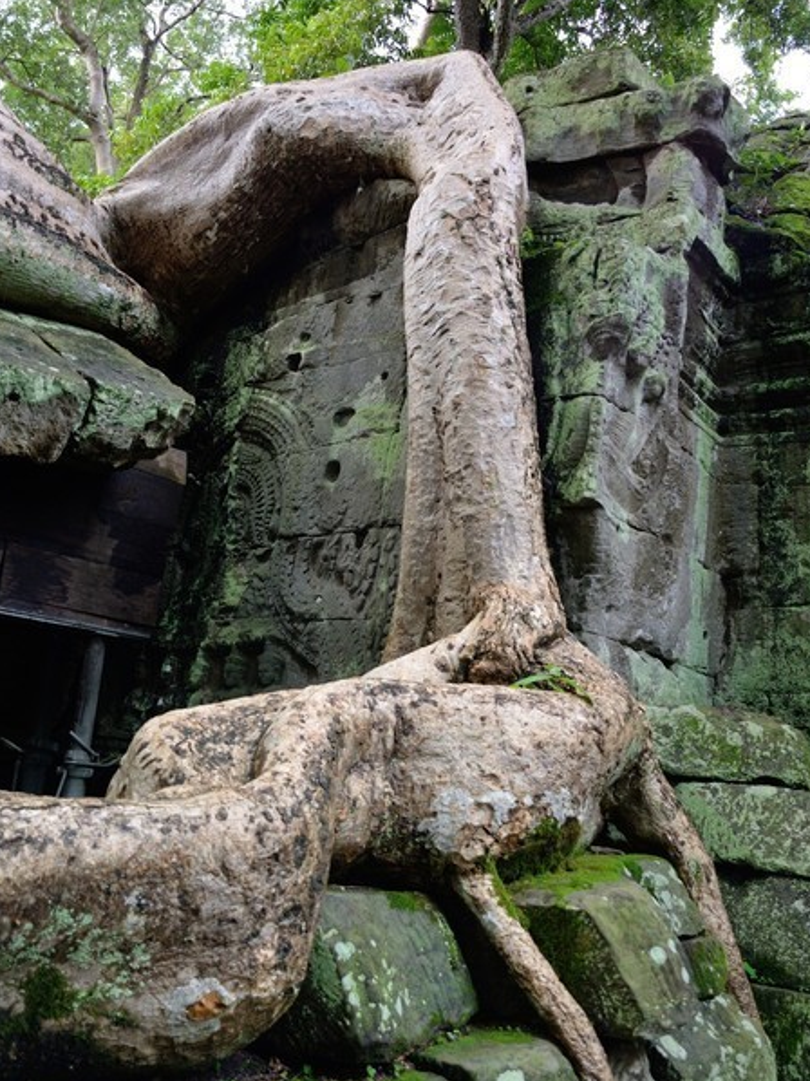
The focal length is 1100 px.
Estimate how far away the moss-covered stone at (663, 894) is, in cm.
268.8
